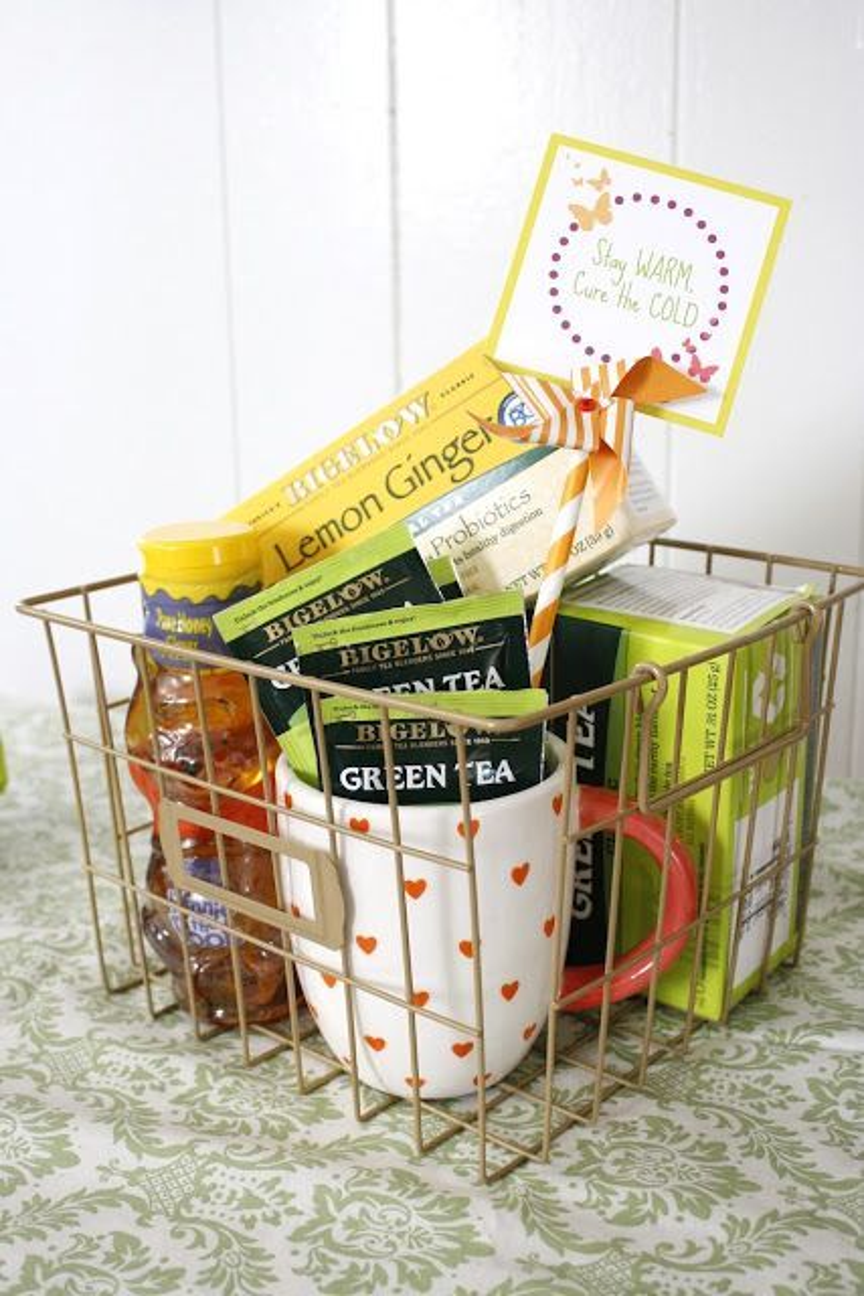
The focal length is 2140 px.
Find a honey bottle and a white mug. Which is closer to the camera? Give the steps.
Honey bottle: at (179, 746), depth ≈ 74.1 cm
White mug: at (434, 932), depth ≈ 66.6 cm
Comparison: 66.6 < 74.1
Closer: white mug
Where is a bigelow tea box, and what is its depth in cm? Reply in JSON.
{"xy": [664, 638], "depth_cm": 69.9}
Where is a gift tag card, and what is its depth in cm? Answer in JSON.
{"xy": [638, 274], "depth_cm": 70.8}
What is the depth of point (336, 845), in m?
0.673
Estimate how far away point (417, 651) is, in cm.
67.0
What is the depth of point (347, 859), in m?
0.672
